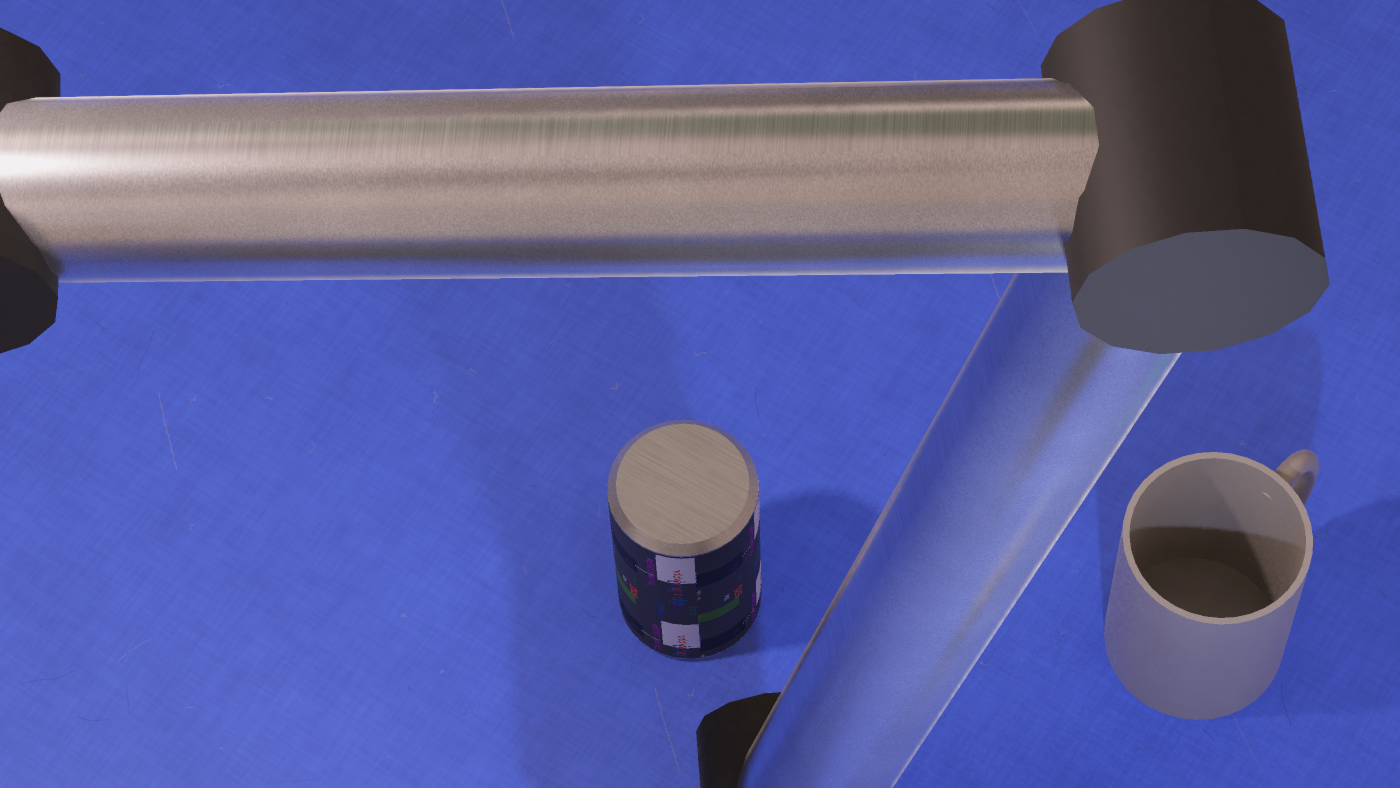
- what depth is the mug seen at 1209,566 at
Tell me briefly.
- Maybe 1.69 metres.
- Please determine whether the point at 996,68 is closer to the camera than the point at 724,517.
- No.
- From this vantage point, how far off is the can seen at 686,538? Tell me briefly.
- Estimated at 1.57 metres.
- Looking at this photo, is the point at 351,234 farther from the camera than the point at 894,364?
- No.
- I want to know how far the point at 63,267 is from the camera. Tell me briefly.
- 1.09 metres or so.
